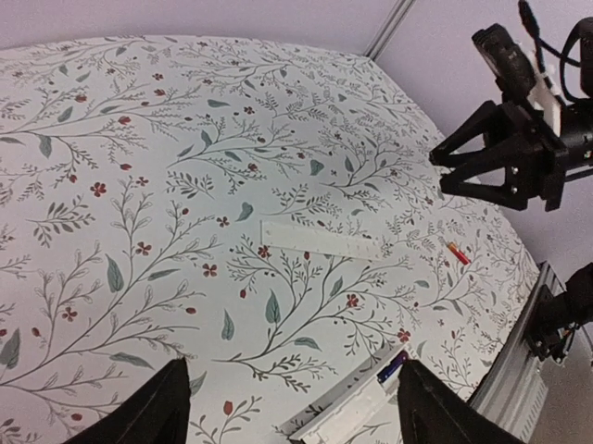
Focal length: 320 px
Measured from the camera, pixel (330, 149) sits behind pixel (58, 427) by 11.8 inches.
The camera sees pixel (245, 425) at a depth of 8.1 inches.
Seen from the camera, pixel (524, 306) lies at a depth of 17.9 inches.
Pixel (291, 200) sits 14.1 inches from the camera.
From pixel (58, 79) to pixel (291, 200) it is 14.0 inches.
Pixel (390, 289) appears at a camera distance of 13.5 inches.
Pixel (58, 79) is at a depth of 12.4 inches.
